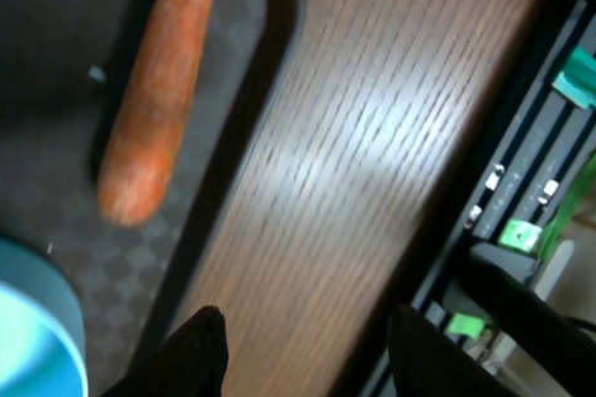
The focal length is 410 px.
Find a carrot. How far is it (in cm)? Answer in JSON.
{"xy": [138, 162], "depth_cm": 15.8}
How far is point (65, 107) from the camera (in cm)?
16.9
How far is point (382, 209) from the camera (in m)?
0.23
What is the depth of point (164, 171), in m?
0.17
